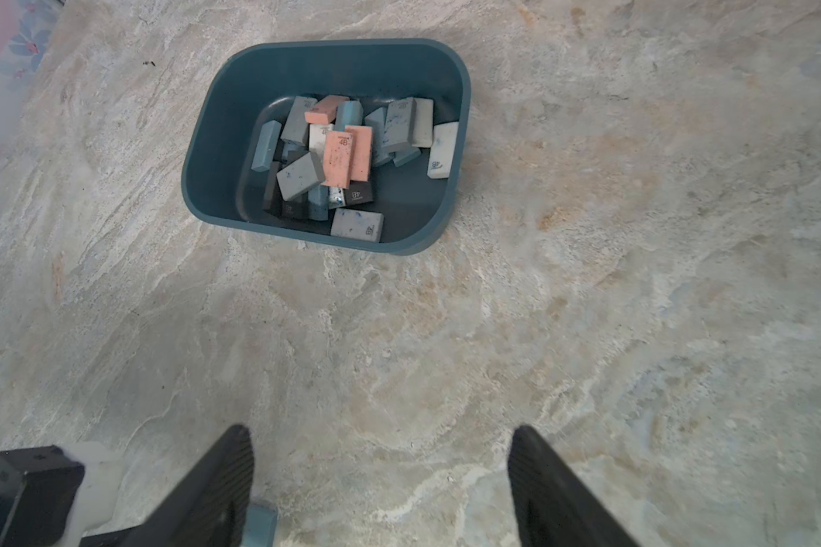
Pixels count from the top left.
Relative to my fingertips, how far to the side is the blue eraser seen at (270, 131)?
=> Should be 0.111m left.
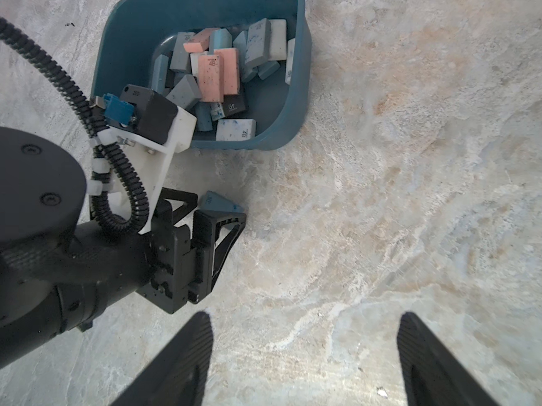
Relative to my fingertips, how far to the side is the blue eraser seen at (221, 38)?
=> Should be 0.098m left.
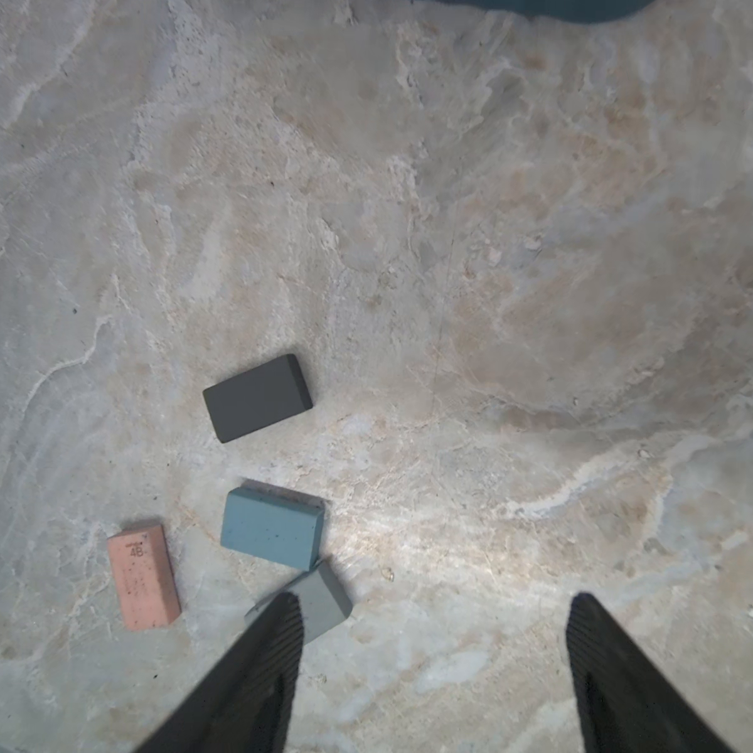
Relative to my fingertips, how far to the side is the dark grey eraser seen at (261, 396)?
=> Should be 0.079m left.
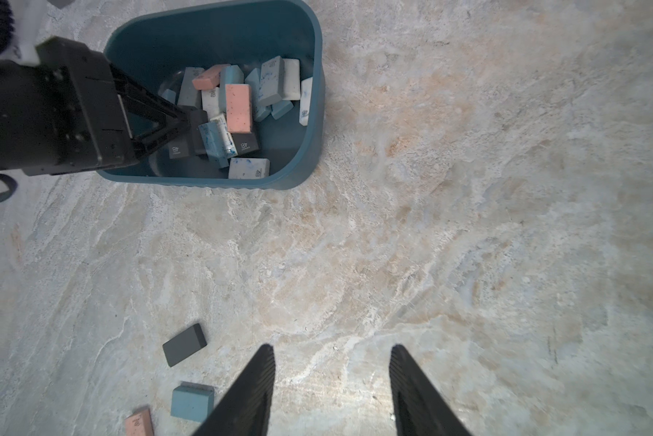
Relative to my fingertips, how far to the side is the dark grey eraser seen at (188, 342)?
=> Should be 0.157m left.
